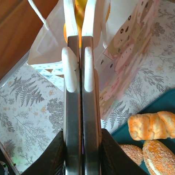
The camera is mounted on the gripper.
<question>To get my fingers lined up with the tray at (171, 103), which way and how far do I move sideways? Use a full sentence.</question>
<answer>The side offset from the fingertips to the tray at (171, 103) works out to 0.228m right.</answer>
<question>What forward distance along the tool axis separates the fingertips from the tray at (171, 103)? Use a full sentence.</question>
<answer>Ignoring sideways offset, the tray at (171, 103) is ahead of the fingertips along the gripper's axis by 0.225m.</answer>
